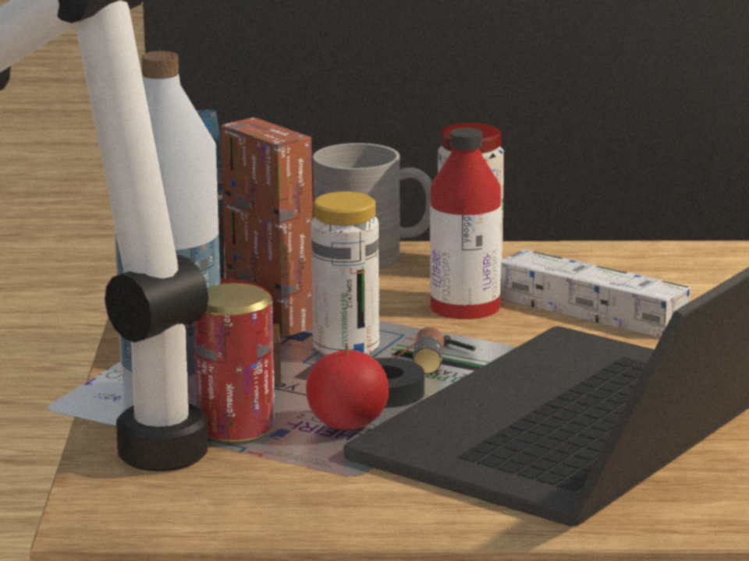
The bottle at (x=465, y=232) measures 0.07 m across.
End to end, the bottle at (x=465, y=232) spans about 0.18 m.
